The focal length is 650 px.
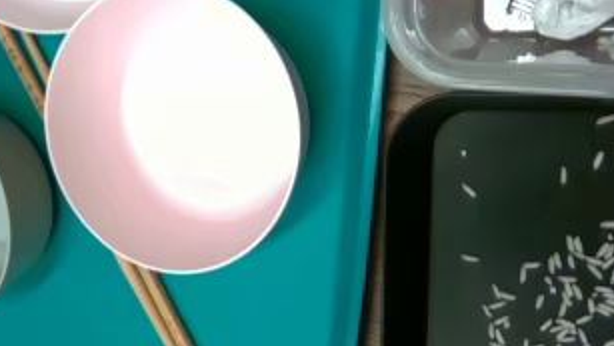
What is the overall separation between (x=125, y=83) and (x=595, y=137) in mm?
197

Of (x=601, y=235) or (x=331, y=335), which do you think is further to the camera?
(x=331, y=335)

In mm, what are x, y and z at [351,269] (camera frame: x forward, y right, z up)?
(287, 18, -42)

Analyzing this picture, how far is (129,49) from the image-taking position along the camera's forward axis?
286 millimetres

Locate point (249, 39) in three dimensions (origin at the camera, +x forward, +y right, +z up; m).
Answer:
(0.273, -0.025, 0.056)

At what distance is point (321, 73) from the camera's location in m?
0.283

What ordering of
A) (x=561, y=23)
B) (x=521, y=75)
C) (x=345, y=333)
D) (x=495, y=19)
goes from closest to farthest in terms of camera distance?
(x=521, y=75)
(x=561, y=23)
(x=495, y=19)
(x=345, y=333)

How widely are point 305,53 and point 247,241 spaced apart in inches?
3.35

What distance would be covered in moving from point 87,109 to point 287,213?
103 millimetres

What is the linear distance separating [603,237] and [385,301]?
0.275 ft

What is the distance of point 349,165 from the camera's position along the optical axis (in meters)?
0.285

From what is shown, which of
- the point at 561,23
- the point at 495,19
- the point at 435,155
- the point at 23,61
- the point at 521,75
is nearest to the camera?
the point at 521,75

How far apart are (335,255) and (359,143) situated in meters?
0.053

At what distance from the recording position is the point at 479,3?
0.248m

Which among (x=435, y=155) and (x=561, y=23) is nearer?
(x=561, y=23)

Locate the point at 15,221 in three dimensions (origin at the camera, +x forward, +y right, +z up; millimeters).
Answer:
(302, -143, -23)

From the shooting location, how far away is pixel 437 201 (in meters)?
0.275

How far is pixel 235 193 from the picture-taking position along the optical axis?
296 mm

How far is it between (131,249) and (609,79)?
0.199 meters

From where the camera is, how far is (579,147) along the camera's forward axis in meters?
0.254

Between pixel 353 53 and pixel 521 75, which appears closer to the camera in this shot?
pixel 521 75

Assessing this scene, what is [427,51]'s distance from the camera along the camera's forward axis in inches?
6.63

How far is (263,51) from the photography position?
27.3 centimetres
